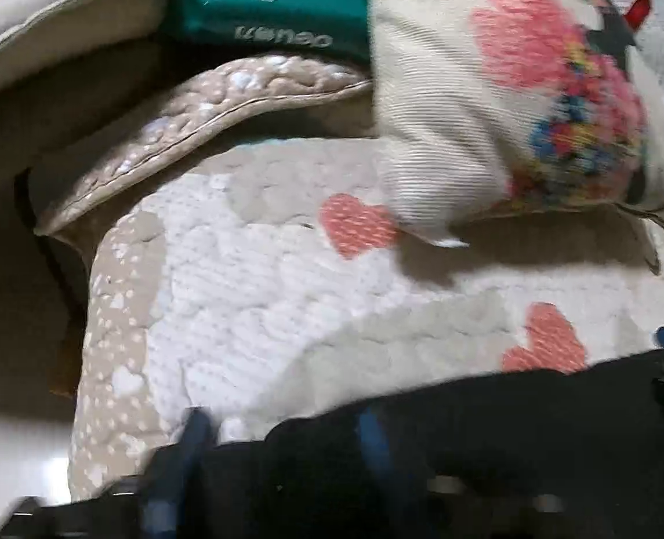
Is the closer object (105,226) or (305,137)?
(105,226)

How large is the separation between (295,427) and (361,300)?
59 mm

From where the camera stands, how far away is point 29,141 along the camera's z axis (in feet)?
0.449

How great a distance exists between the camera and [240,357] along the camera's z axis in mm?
124

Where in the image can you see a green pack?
(264, 7)

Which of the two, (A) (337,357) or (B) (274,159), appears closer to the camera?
(A) (337,357)

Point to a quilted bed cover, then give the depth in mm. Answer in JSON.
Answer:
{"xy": [264, 291], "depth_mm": 141}

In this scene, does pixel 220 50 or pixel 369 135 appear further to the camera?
pixel 369 135

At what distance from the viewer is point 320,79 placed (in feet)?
0.684

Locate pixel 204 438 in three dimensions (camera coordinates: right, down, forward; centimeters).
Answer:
(-3.7, 5.0, 9.2)

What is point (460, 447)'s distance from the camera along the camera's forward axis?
11.1 cm

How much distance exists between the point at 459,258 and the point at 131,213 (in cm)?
16.9

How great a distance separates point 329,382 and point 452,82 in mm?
123

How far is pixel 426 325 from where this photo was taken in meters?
0.147

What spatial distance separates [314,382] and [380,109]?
0.108m

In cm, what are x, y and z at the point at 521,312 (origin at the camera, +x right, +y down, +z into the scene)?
(10.2, 1.9, 17.1)

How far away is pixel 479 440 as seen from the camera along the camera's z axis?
0.114 m

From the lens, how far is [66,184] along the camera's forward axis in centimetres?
16.0

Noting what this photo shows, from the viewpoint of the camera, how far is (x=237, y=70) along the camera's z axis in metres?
0.189
